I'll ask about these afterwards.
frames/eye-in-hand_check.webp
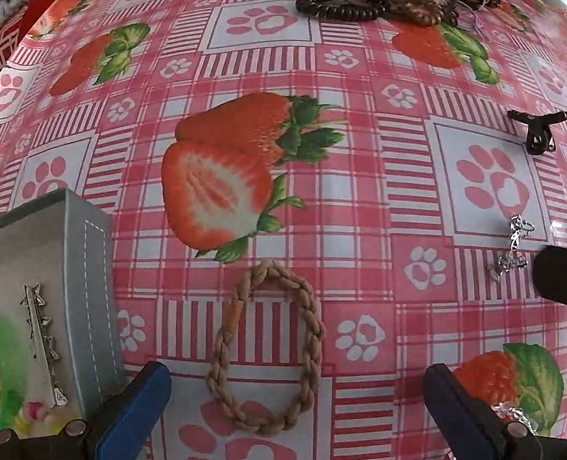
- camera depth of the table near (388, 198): 12.5cm
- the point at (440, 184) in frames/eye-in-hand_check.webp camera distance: 12.7cm
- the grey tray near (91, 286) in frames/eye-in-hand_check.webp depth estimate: 9.9cm
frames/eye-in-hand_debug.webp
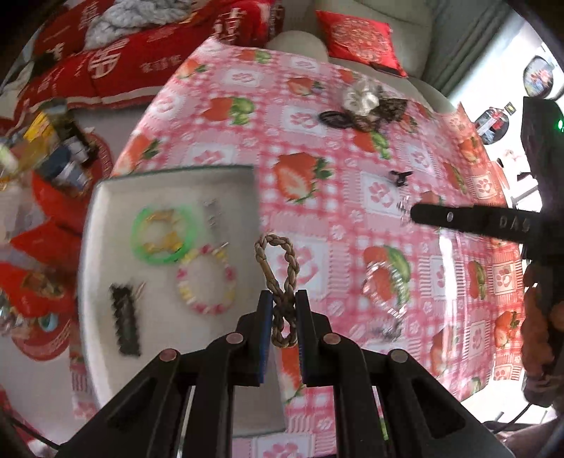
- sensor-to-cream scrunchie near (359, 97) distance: 34.3cm
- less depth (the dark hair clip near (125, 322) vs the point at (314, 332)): the point at (314, 332)
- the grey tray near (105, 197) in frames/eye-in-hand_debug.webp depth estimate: 21.2cm
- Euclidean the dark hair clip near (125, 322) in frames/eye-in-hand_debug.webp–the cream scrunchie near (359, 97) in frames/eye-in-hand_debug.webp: 51.5cm
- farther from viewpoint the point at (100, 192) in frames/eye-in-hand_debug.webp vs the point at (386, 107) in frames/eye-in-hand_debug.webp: the point at (386, 107) in frames/eye-in-hand_debug.webp
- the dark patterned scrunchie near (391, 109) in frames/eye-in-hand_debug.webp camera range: 36.2cm
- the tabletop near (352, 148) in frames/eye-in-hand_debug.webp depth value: 32.7cm
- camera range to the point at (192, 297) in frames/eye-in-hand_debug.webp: 20.6cm
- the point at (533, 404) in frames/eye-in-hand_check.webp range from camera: 9.0cm
